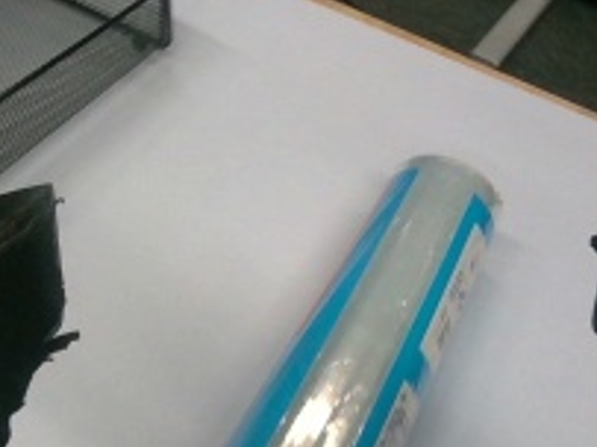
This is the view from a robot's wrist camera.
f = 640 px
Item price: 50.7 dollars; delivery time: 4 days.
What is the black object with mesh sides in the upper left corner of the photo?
A wire mesh tray

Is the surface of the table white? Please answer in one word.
Yes

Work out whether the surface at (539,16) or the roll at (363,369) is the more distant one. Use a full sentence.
Checking the surface at (539,16) against the roll at (363,369), the farther from the camera turns out to be the surface at (539,16).

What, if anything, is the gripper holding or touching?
The gripper does not appear to be holding or touching anything.

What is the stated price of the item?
50.7 dollars

